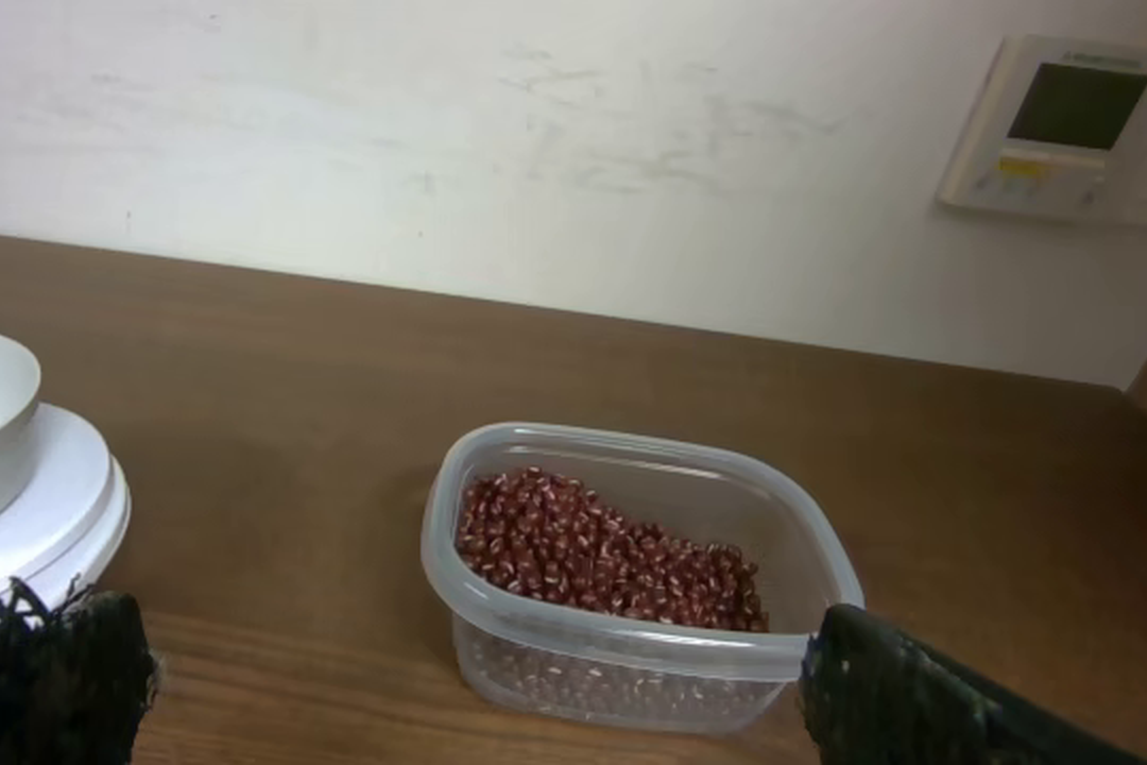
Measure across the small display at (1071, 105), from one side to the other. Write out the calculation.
Actual size ≈ 7.9 cm
Edge pixels: (1025, 99), (1130, 113)
Size in pixels = √((1130 − 1025)² + (113 − 99)²) = 106 px
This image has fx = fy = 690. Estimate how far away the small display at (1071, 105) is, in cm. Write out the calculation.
Distance = focal length × actual size ÷ size in pixels = 690 × 7.9 ÷ 106 = 51.4 cm
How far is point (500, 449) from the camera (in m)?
0.31
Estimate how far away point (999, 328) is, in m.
0.60
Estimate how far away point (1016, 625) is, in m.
0.35
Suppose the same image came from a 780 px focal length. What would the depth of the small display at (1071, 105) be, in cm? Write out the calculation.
Distance = focal length × actual size ÷ size in pixels = 780 × 7.9 ÷ 106 = 58.1 cm
